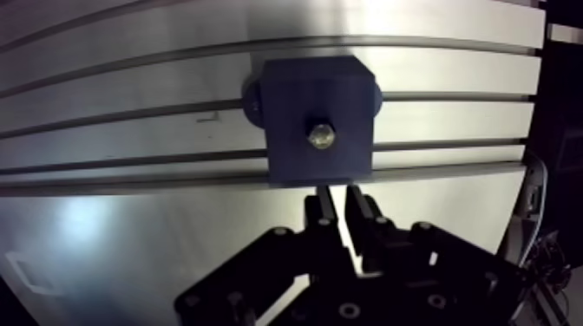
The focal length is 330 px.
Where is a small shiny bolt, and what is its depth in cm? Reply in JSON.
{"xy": [323, 136], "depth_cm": 21.2}
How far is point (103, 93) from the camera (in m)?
0.280
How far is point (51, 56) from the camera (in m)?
0.260
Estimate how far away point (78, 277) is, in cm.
40.0
